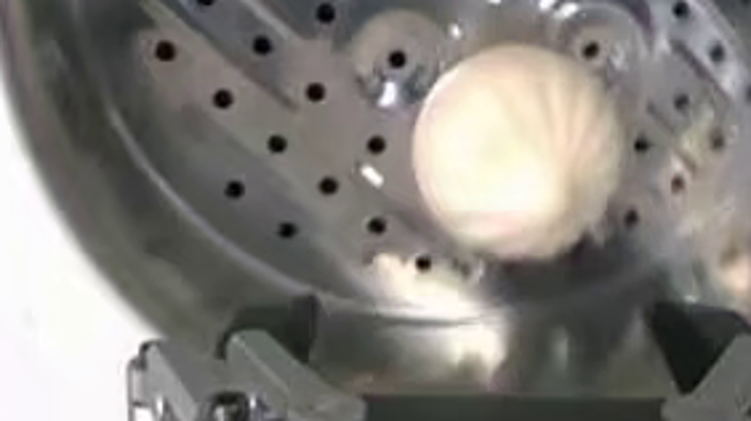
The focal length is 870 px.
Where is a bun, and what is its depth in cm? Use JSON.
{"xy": [512, 150], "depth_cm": 28.7}
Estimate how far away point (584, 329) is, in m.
0.311
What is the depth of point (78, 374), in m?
0.474
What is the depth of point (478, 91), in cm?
29.4
